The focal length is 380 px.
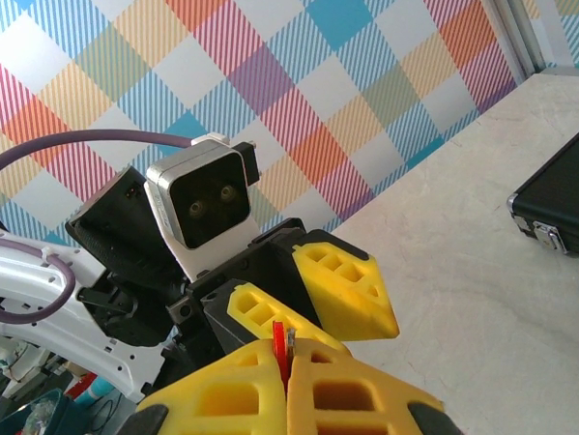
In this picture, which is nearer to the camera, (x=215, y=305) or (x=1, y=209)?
(x=215, y=305)

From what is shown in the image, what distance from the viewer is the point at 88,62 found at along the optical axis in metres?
0.607

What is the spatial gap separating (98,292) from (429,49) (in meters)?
0.683

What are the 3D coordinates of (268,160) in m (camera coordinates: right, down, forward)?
(-0.041, -0.108, 0.724)

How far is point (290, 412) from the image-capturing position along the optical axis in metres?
0.062

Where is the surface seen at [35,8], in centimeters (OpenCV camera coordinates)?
(-38.8, -32.0, 56.7)

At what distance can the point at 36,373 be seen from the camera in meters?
1.171

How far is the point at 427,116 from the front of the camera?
2.470 ft

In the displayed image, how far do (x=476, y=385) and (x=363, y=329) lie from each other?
0.271 m

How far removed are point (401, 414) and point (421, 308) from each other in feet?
1.480

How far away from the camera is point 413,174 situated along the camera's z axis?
0.706 meters

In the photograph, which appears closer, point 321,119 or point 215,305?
point 215,305

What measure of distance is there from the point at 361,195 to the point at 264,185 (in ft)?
0.675

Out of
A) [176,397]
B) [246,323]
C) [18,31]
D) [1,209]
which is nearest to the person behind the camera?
[176,397]

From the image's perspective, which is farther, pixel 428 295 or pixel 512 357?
pixel 428 295

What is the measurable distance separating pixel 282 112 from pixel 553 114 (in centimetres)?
43.1

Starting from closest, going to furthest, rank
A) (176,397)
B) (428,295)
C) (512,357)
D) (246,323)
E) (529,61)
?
(176,397)
(246,323)
(512,357)
(428,295)
(529,61)

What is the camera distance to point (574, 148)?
0.422 metres

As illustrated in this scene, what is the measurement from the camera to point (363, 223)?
2.270 feet

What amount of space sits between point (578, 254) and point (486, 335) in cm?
12.8

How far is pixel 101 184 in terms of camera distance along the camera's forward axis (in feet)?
2.248

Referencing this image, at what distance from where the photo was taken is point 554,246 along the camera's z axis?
399 mm

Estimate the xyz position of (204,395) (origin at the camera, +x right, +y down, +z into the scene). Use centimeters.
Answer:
(-1.6, 3.3, 6.9)
